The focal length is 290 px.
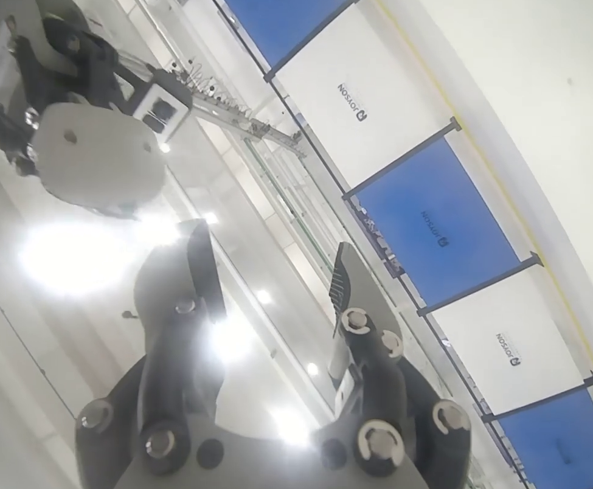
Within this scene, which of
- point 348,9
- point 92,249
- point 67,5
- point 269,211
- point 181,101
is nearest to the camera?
point 67,5

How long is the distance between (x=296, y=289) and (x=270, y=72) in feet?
12.369

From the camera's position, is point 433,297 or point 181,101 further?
point 433,297

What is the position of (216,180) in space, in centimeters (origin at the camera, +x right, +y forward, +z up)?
(-156.7, 563.2, 124.3)

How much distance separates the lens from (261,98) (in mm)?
4927

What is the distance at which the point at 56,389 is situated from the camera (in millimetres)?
3903

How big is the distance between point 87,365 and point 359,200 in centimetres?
483.3

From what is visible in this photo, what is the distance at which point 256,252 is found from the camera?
569.2 cm

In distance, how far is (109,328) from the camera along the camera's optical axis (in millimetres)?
4405

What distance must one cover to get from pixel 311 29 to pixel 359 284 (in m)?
3.369

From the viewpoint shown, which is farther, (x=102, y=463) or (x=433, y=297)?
(x=433, y=297)

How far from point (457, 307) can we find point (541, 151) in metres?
2.998

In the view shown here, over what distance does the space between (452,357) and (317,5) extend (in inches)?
153.38

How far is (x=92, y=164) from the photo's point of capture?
0.393 feet

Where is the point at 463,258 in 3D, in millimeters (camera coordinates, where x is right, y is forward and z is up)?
(1618, 2897, -134)

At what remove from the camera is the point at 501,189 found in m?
2.600

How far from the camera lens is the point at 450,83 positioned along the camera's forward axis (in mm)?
2275

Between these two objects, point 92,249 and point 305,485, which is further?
point 92,249

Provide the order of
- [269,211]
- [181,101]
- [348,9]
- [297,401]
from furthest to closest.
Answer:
[269,211]
[297,401]
[348,9]
[181,101]

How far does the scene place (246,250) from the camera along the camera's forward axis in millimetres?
5711

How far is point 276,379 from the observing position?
481.9cm

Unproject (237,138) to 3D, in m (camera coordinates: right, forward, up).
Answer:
(-1.080, 5.308, 1.944)

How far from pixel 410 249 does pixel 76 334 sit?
5089 mm
